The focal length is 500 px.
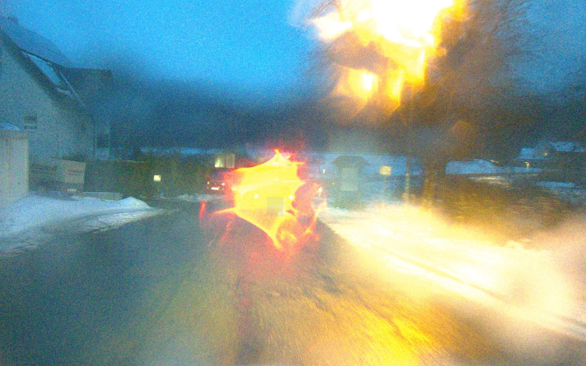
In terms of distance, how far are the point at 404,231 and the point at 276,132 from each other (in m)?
54.8

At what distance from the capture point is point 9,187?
16.4 metres

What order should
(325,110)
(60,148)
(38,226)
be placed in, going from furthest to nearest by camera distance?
(60,148), (325,110), (38,226)

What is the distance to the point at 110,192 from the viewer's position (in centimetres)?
2767

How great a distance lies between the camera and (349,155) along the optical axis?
28.1 meters

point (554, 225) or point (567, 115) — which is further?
point (567, 115)

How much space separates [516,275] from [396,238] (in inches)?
233

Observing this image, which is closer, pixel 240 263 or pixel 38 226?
pixel 240 263

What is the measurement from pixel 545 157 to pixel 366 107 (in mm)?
7786

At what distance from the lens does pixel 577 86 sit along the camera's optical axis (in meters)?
17.7

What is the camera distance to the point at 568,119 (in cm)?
1366

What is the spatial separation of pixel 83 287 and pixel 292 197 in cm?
1131

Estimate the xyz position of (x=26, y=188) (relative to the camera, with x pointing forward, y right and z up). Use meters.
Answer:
(19.22, -10.08, -0.21)

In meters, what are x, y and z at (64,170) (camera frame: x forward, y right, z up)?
(20.61, -9.29, 0.49)

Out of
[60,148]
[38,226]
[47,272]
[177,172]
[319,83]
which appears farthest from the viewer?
[60,148]

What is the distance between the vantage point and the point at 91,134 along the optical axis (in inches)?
1389

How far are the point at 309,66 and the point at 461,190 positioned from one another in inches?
289

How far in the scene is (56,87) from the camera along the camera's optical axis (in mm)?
31394

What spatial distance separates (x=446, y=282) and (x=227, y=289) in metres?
3.44

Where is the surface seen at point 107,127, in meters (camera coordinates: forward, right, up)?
(38.49, -14.08, 4.02)

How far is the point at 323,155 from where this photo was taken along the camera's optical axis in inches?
1713

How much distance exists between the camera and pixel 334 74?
17.4 metres

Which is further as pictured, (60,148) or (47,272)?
(60,148)
